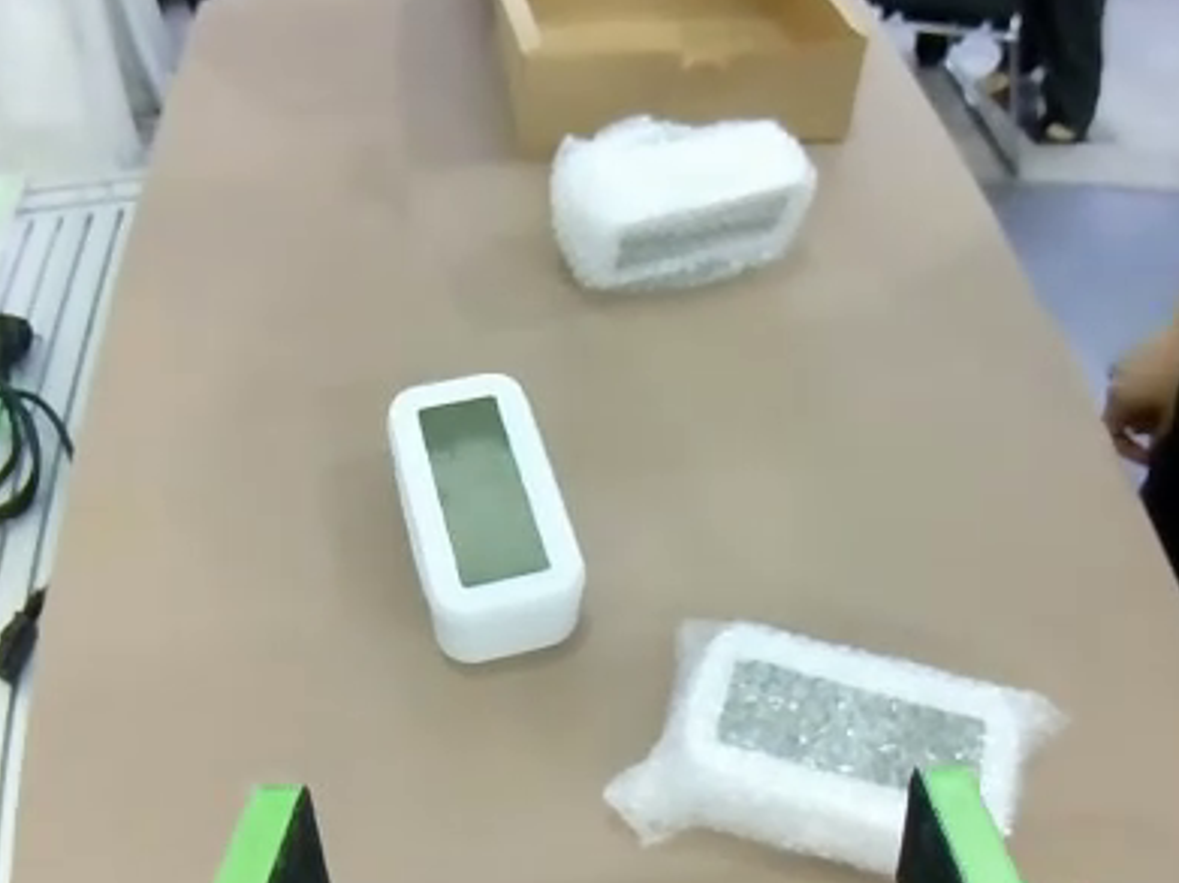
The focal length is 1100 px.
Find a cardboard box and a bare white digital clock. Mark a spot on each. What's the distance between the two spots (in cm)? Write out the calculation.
Cardboard box: pixel (670, 10), depth ≈ 85.9 cm
Bare white digital clock: pixel (496, 553), depth ≈ 48.5 cm
Offset in the image plane ≈ 44.5 cm
Depth offset = 85.9 - 48.5 = 37.4 cm
Straight-line distance = √(offset in the image plane² + depth offset²) = √(44.5² + 37.4²) = 58.1 cm
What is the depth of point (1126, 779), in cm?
47.3
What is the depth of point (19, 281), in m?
0.83
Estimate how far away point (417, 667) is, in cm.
50.0
